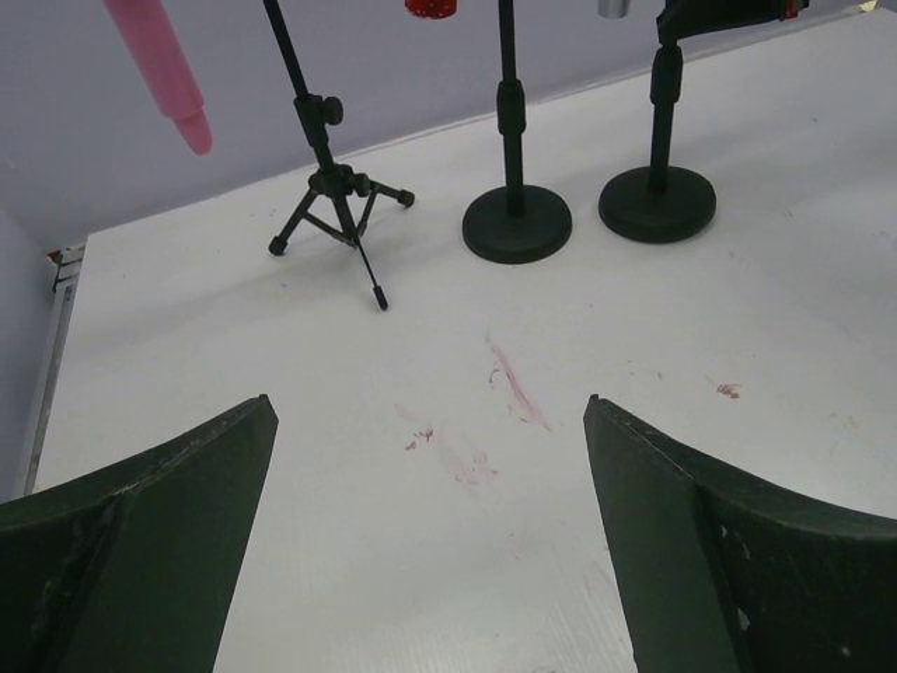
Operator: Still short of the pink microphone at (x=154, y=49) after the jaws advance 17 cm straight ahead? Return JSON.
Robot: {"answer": true}
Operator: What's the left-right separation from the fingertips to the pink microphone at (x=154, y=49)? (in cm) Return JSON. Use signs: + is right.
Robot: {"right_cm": -19.1}
